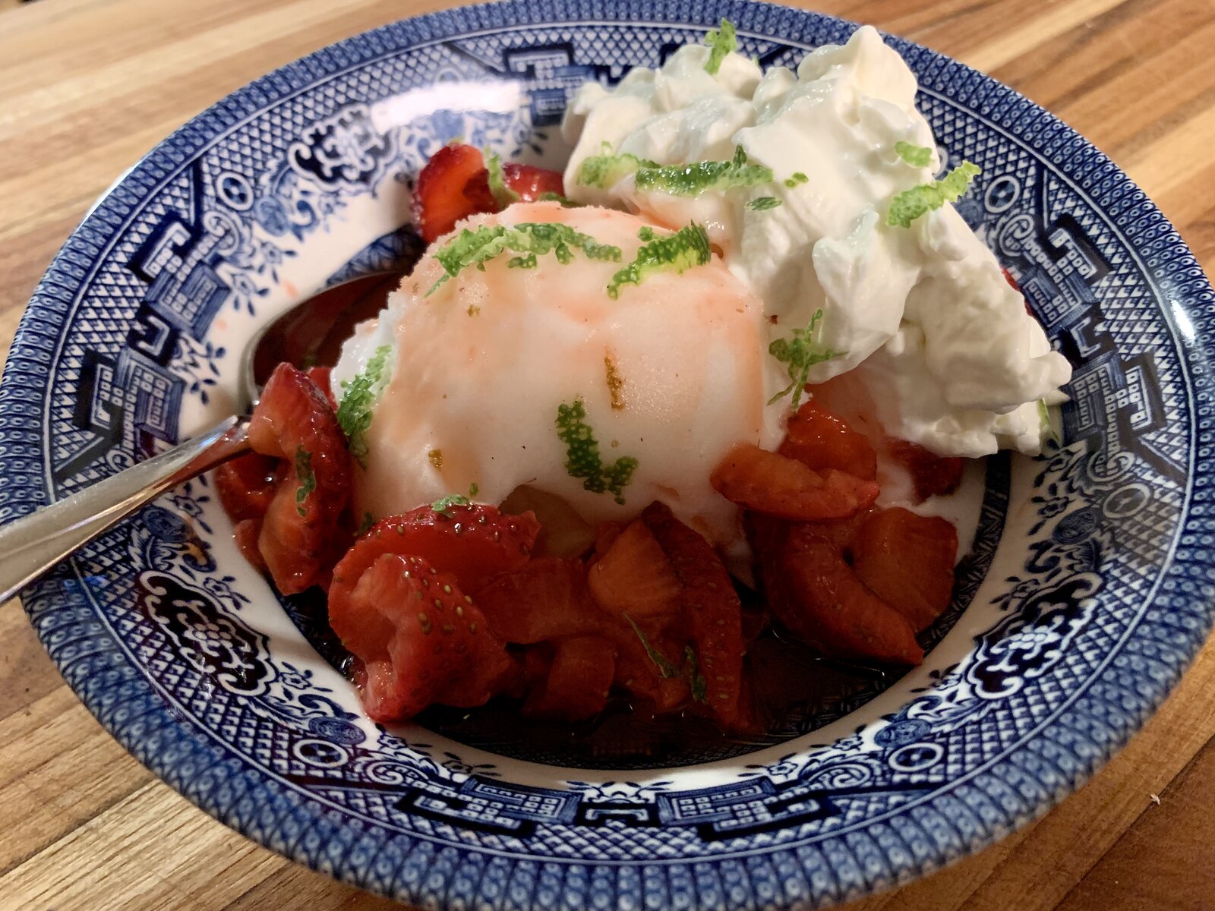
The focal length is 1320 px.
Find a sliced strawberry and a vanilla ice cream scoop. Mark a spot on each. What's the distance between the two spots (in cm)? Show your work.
Sliced strawberry: pixel (705, 610), depth ≈ 20.2 cm
Vanilla ice cream scoop: pixel (558, 370), depth ≈ 20.4 cm
Gap in the image plane ≈ 4.3 cm
Depth gap = 20.4 − 20.2 = 0.2 cm
Distance = √(gap in the image plane² + depth gap²) = √(4.3² + 0.2²) = 4.3 cm
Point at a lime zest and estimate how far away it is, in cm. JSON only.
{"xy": [516, 243], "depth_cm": 20.9}
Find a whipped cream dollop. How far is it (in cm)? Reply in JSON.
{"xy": [836, 231], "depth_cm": 20.2}
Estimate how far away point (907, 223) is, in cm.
19.8
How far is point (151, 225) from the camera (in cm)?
22.8
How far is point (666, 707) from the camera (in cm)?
20.3
